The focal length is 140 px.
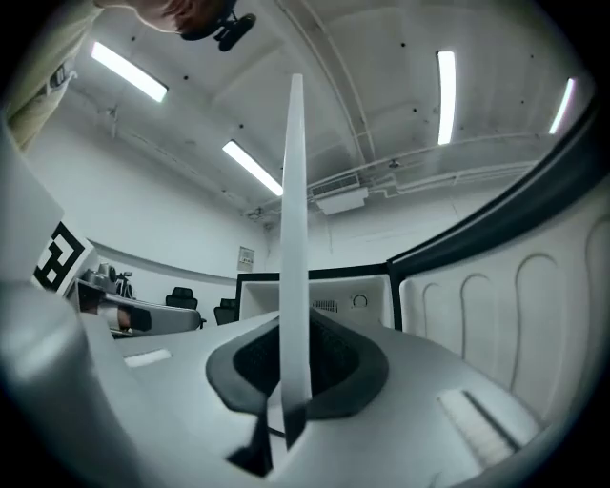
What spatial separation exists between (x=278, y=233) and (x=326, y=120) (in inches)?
106.04

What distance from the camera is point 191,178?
2111 millimetres

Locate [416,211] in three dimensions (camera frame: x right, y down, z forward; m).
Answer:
(2.017, -0.541, 2.193)

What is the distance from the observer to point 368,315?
40.9cm

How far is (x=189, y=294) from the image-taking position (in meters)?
1.80

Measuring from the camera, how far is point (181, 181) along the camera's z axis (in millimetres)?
2012

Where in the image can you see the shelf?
[294, 239]

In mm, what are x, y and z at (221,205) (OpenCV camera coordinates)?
(-1729, -747, 2733)

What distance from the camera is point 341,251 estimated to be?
271.5cm

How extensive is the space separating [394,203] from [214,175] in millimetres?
3383

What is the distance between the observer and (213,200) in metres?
2.59

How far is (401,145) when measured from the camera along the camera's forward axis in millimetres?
2043

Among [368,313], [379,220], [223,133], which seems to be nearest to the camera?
[368,313]

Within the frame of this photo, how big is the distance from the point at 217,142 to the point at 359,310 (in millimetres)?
2697

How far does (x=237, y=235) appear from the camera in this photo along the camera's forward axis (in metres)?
2.99

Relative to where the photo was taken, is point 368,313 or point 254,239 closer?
point 368,313

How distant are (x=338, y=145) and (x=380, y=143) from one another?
0.79 m

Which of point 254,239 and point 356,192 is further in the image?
point 254,239
